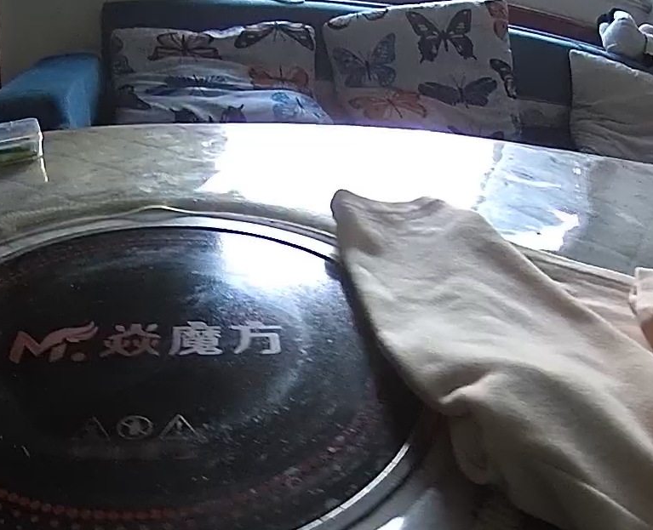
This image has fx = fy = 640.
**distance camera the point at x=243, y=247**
About 33.8 centimetres

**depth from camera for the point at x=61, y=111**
About 124.6 centimetres

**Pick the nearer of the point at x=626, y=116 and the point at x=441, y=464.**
The point at x=441, y=464

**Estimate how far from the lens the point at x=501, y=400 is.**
About 18.5 centimetres

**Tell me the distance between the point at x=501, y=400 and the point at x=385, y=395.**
About 6.1 centimetres

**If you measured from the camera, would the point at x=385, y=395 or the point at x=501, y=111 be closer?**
The point at x=385, y=395

